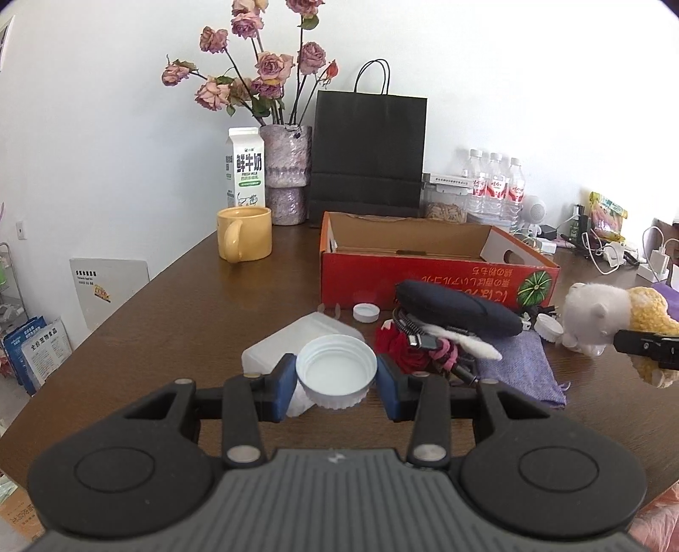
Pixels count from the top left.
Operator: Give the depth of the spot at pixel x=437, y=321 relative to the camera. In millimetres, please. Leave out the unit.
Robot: 260
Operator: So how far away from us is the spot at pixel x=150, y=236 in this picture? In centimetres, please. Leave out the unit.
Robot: 86.3
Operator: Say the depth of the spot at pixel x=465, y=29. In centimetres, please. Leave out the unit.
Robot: 59.8
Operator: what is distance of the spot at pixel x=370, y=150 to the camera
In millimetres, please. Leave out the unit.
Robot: 662
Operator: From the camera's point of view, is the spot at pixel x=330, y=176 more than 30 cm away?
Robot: yes
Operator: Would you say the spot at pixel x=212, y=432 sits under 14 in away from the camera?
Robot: yes
